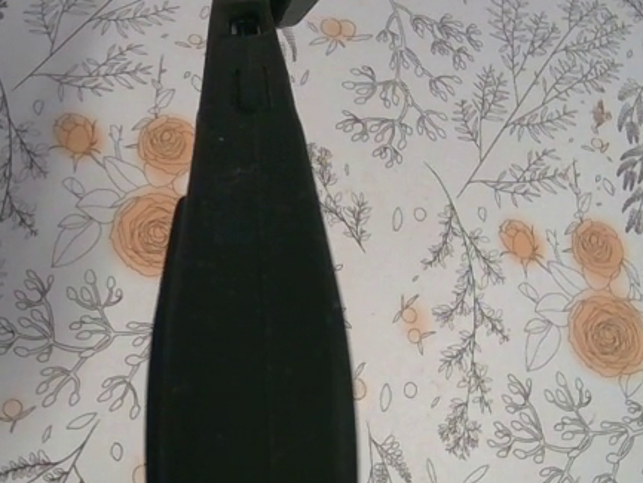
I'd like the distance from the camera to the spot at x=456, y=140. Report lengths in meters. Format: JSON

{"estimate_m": 0.317}

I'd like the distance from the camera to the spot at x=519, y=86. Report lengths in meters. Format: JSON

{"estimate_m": 0.338}

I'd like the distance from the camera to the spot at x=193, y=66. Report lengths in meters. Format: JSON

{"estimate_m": 0.293}

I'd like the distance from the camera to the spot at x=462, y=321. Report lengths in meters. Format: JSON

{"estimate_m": 0.285}

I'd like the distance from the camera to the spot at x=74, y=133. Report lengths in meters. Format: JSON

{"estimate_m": 0.266}

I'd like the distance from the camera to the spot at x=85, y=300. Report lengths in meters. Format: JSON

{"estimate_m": 0.244}

